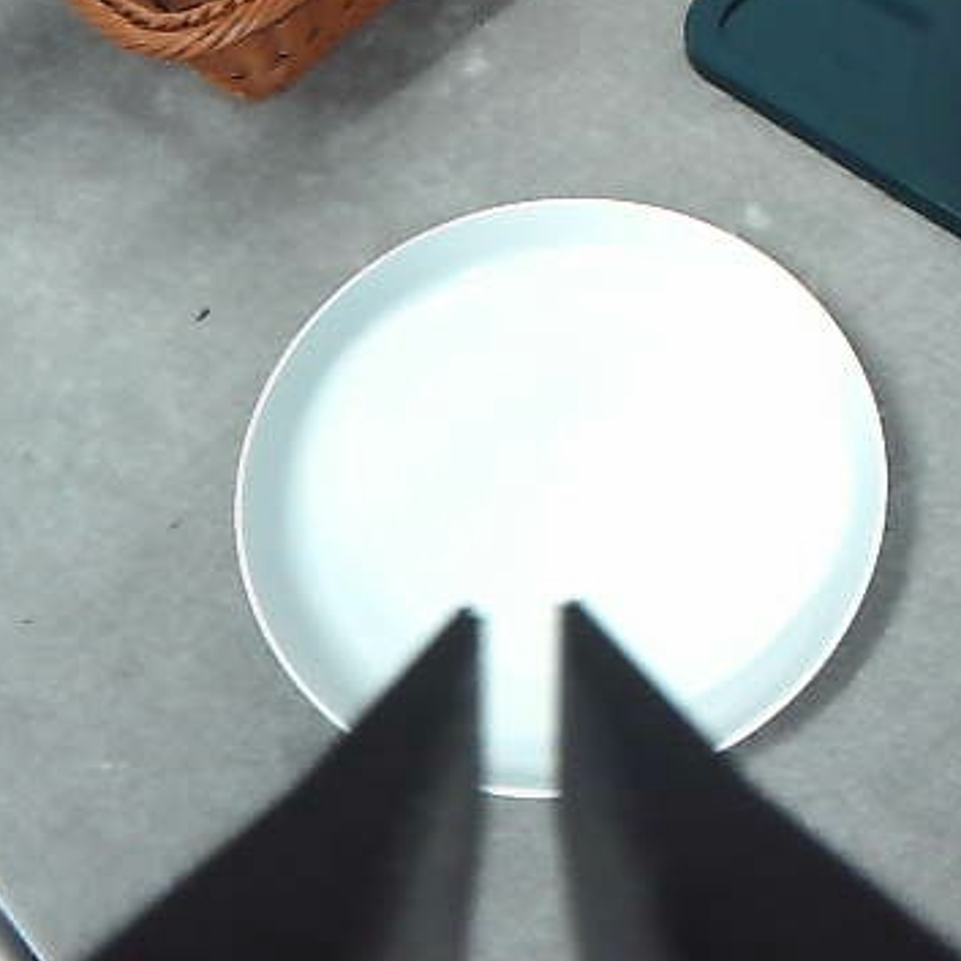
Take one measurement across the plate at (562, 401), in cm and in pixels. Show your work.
True size ≈ 18.5 cm
Opposite edges: (245, 577), (875, 403)
Apparent size = √((875 − 245)² + (577 − 403)²) = 654 px
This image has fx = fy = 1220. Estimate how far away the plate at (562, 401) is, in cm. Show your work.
Depth = focal length × true size / apparent size = 1220 × 18.5 / 654 = 34.5 cm
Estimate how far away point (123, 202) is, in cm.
45.1
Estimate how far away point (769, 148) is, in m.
0.419
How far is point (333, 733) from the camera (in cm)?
34.0
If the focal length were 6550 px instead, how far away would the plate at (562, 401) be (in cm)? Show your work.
Depth = focal length × true size / apparent size = 6550 × 18.5 / 654 = 185.3 cm
